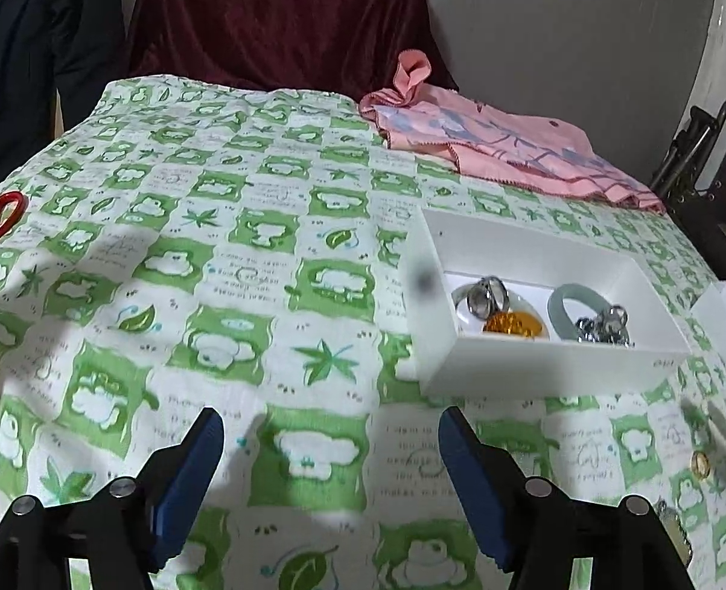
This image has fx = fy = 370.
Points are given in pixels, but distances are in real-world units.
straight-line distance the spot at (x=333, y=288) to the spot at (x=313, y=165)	15.9 centimetres
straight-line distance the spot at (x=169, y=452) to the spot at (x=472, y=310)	17.1 centimetres
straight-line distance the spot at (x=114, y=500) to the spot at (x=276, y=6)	58.8 centimetres
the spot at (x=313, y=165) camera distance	31.5 centimetres
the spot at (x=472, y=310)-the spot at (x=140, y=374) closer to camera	the spot at (x=140, y=374)
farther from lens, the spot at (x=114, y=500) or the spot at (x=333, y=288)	the spot at (x=333, y=288)
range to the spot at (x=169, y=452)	8.0 centimetres
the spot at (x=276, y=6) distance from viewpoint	41.0 centimetres
